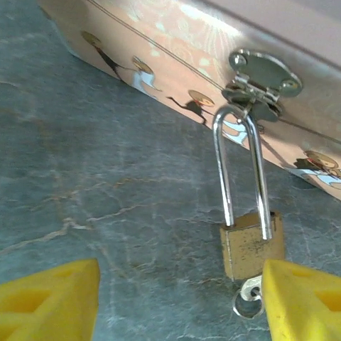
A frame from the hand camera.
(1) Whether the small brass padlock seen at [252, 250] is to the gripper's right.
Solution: yes
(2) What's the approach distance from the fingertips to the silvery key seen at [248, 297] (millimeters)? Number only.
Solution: 26
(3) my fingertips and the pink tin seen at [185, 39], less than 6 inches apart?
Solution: yes
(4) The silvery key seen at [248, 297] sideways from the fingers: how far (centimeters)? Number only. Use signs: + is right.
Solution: +3.3
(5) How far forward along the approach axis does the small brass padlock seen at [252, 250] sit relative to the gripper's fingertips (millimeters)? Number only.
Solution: 27
